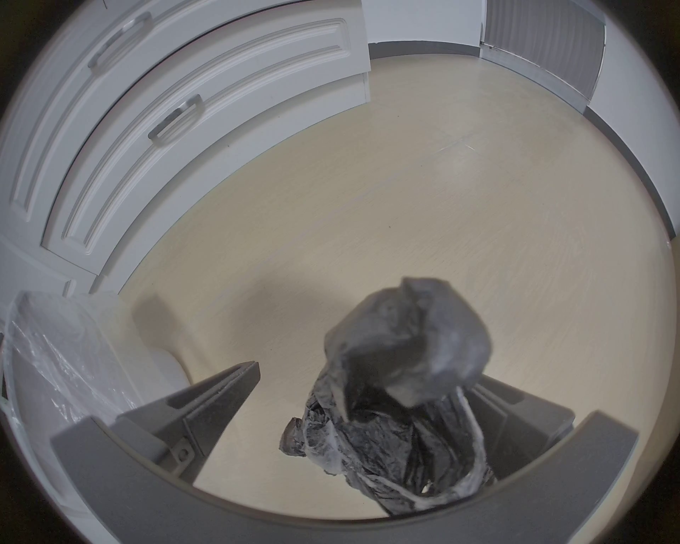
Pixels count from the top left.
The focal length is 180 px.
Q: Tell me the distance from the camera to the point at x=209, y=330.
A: Approximately 215 millimetres.
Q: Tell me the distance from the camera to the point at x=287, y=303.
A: Approximately 208 millimetres.
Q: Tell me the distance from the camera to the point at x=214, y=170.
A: Approximately 299 millimetres.
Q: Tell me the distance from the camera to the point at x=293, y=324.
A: Approximately 198 millimetres.
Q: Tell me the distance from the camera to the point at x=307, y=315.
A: Approximately 199 millimetres.
